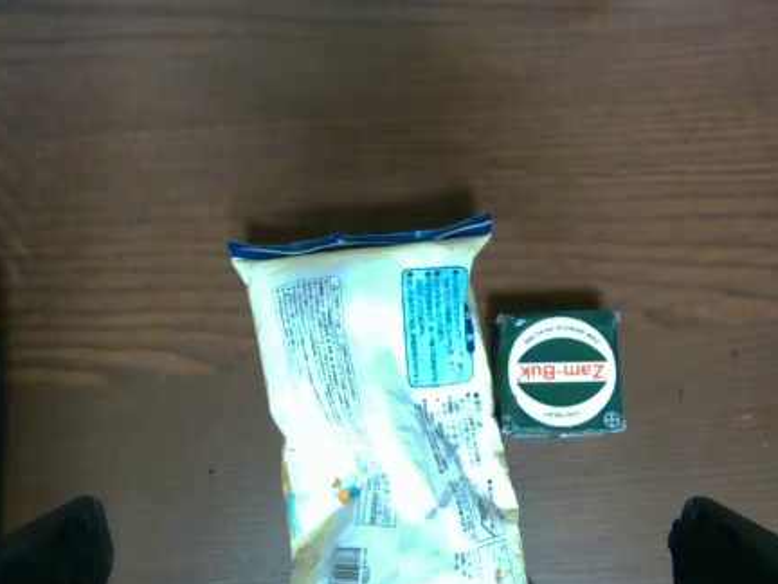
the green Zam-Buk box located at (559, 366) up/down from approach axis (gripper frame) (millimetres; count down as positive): 78
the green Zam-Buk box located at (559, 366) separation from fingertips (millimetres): 222
